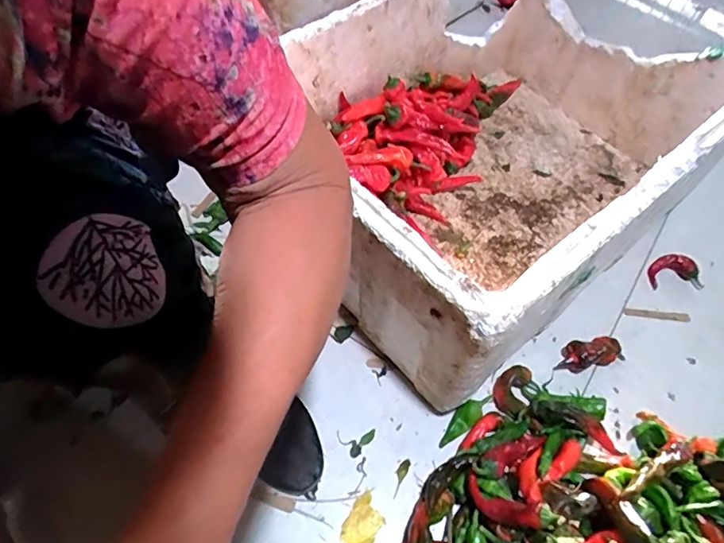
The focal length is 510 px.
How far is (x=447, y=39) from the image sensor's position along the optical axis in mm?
835

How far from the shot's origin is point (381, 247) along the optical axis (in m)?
0.495

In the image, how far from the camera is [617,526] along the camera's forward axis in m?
0.510

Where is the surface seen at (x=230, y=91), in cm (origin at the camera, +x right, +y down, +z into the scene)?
(-6.4, -8.8, 25.9)

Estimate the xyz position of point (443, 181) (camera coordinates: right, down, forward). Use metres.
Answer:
(0.127, -0.138, 0.788)

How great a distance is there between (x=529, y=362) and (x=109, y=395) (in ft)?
1.784

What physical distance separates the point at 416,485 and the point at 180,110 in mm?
494

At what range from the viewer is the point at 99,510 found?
573mm

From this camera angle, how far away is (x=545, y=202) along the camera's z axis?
81.3 centimetres

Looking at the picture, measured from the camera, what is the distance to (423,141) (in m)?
0.763

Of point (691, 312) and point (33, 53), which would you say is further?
point (691, 312)

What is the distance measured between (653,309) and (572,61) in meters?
0.444

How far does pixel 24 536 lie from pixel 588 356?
27.17 inches

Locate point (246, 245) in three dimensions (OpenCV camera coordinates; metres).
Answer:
(-0.063, -0.014, 0.285)

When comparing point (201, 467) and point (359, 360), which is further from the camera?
point (359, 360)

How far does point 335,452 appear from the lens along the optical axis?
608mm

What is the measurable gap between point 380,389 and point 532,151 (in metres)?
0.505

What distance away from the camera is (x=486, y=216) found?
2.589 ft

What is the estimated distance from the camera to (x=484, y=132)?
901mm

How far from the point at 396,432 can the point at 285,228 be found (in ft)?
1.351

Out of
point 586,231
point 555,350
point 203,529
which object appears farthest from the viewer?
point 555,350

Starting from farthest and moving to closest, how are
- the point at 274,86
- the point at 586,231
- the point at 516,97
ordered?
1. the point at 516,97
2. the point at 586,231
3. the point at 274,86

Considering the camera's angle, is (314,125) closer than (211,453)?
No
